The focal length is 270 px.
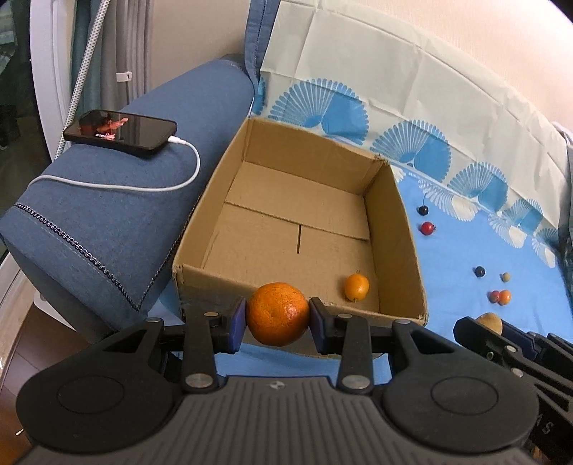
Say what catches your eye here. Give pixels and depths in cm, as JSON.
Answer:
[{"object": "mandarin", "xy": [278, 315], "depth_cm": 12.9}, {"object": "cardboard box", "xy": [401, 228], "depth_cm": 37.0}]

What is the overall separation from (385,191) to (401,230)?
0.110 metres

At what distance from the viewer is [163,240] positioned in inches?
11.89

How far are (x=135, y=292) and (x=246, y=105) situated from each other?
1.623 ft

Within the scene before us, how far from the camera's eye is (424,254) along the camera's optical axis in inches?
20.32

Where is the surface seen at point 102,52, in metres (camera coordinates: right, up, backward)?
(-0.507, 0.535, -0.488)

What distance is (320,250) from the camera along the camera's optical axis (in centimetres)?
42.5

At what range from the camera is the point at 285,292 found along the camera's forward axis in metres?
0.137

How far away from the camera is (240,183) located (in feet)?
1.552

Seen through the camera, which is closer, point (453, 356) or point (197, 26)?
point (453, 356)

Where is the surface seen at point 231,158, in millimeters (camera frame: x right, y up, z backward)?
(-76, 125, -399)

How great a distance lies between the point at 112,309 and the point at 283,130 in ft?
1.319

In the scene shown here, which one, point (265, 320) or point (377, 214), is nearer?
point (265, 320)

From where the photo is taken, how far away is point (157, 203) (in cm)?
28.1

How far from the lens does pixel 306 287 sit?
0.375 meters

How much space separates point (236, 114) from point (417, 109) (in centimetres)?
49.3

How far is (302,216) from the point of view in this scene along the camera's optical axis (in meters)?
0.464

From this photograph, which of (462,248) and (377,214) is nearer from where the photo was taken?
(377,214)
